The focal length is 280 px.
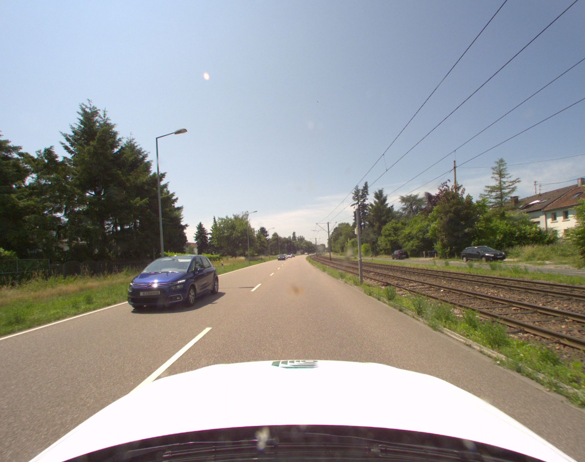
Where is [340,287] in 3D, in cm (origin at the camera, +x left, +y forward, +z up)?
(-208, 1226, -248)

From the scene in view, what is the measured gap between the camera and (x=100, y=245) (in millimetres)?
24173

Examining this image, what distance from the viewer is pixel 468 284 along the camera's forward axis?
37.4 feet

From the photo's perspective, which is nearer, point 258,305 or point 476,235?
point 258,305

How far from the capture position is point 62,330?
6.07m

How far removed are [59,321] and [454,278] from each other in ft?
50.1

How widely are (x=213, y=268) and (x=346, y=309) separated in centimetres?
535

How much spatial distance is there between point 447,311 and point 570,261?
2020 centimetres

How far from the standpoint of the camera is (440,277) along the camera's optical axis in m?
14.9

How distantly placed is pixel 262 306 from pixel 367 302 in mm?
3173

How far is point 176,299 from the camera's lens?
8.65 metres

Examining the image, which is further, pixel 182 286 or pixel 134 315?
pixel 182 286

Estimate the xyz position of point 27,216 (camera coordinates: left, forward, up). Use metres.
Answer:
(19.27, 20.60, 0.97)

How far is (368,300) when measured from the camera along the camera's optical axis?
8.81 metres

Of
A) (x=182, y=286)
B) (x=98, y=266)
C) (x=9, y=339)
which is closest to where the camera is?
(x=9, y=339)

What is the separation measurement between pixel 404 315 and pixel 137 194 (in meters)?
27.8

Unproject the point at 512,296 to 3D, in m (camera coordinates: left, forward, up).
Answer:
(-6.59, 8.37, -1.95)

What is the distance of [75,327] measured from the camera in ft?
20.4

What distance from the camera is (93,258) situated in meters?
24.8

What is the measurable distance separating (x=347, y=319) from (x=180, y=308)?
4.85 meters

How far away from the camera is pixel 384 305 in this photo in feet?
26.3

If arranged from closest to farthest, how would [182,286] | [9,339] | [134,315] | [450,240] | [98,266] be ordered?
[9,339]
[134,315]
[182,286]
[98,266]
[450,240]

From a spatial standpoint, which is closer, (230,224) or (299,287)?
(299,287)
